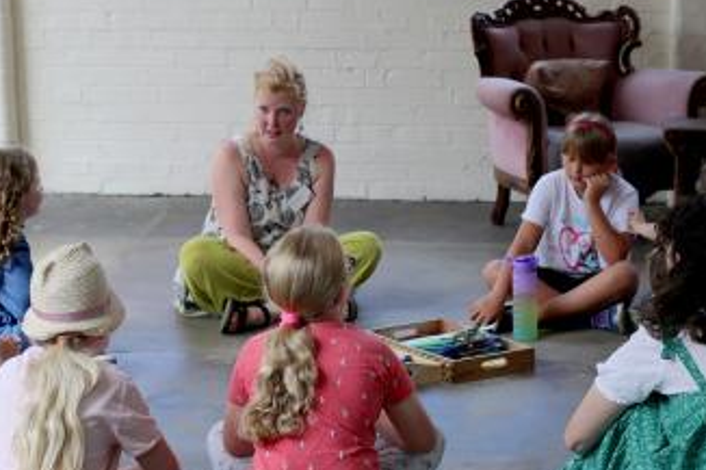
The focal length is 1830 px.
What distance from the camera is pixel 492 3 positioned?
8.89 m

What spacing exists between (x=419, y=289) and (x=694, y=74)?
183 cm

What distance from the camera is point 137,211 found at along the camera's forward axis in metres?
8.89

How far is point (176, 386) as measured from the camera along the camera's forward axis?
5693 mm

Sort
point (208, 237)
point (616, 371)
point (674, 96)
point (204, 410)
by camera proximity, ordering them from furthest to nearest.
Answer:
1. point (674, 96)
2. point (208, 237)
3. point (204, 410)
4. point (616, 371)

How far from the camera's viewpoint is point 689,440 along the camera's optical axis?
12.0 ft

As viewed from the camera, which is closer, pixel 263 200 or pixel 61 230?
pixel 263 200

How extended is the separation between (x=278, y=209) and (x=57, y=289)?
260 cm

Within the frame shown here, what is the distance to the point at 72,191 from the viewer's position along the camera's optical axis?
941cm

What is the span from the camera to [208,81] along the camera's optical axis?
9.16 m

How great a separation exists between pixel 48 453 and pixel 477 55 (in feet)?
16.7

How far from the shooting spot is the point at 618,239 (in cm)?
616

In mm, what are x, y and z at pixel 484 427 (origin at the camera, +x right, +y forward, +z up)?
(370, 5200, -545)

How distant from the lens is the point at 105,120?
931 centimetres

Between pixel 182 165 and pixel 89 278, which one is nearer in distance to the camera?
pixel 89 278

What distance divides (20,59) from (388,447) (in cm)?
560

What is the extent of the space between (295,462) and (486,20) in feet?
15.9

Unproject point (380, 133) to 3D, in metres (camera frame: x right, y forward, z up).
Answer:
(0.13, 9.07, 0.50)

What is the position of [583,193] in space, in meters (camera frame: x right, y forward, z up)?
(0.77, 6.17, 0.14)

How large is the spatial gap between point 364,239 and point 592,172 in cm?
103

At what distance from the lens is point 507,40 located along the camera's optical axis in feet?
27.8

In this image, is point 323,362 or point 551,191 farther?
point 551,191

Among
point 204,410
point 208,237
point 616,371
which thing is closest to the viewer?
point 616,371
